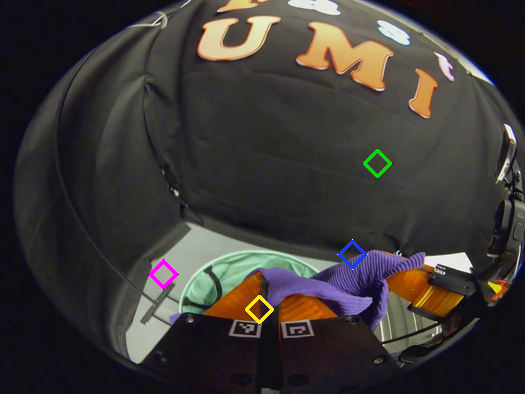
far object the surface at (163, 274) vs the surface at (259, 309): The surface at (163, 274)
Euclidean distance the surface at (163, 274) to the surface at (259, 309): 70.4 centimetres
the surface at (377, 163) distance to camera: 55.8 centimetres
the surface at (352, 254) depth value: 78.8 centimetres
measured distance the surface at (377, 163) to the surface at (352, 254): 54.0 centimetres
